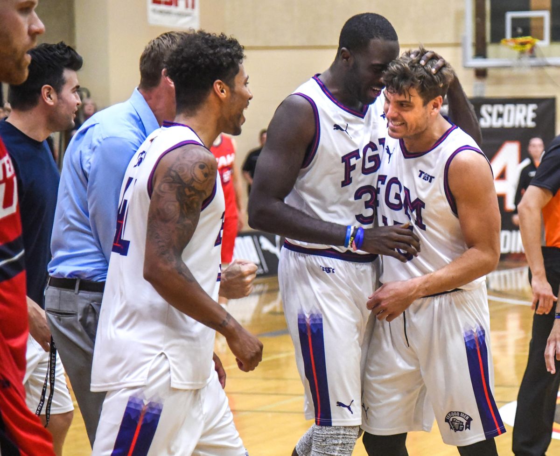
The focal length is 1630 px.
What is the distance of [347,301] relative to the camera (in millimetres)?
6980

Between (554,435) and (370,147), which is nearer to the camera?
(370,147)

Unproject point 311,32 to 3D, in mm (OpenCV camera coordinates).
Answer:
(529, -3335, 27859)

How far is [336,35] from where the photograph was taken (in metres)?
27.7

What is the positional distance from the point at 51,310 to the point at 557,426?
463 centimetres

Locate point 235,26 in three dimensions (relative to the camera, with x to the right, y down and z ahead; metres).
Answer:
(-0.76, -3.46, 28.03)

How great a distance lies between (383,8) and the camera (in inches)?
1069

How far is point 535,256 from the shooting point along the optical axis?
27.3 ft

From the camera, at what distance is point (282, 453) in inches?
384

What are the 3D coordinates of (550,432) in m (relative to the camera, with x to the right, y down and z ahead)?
(1.40, 1.06, 8.48)

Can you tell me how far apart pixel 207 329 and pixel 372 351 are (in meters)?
1.92

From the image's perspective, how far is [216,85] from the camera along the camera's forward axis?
5.50m

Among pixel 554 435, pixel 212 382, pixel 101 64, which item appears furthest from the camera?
pixel 101 64

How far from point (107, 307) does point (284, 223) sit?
145 centimetres

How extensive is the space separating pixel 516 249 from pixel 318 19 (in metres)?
5.72

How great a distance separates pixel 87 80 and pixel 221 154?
8754 millimetres

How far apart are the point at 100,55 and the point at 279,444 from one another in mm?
14556

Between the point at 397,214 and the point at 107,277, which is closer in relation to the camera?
the point at 107,277

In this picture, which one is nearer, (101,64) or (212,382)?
(212,382)

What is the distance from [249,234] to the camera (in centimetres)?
2334

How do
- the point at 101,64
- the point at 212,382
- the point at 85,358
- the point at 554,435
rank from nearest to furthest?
the point at 212,382
the point at 85,358
the point at 554,435
the point at 101,64

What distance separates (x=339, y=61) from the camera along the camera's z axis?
7207mm

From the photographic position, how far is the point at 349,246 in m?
6.62
